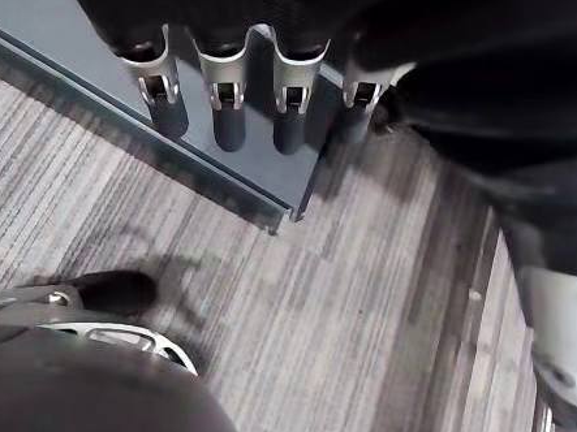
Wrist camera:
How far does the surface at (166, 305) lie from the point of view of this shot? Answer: I'd estimate 58.0 centimeters.
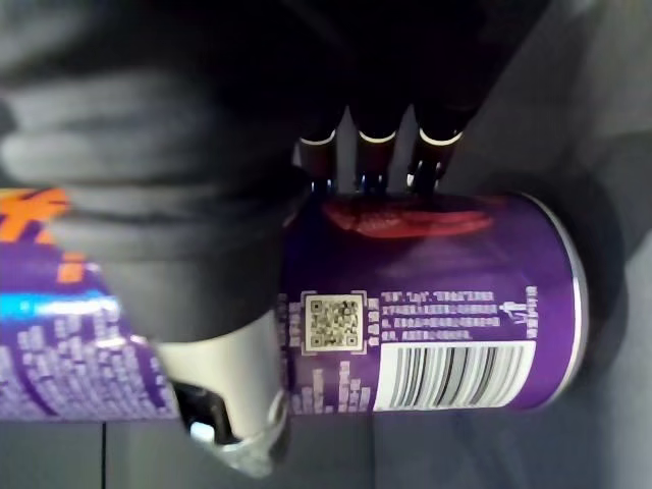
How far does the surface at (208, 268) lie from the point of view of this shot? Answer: I'd estimate 5.4 centimeters.
